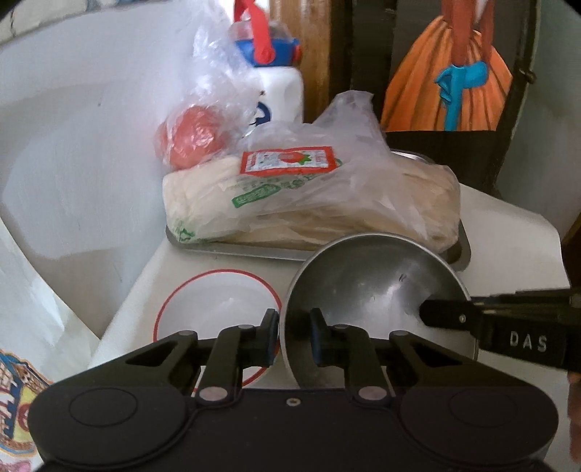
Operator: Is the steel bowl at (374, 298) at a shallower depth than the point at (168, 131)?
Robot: yes
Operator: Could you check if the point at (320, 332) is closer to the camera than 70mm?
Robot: no
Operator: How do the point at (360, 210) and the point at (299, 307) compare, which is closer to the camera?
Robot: the point at (299, 307)
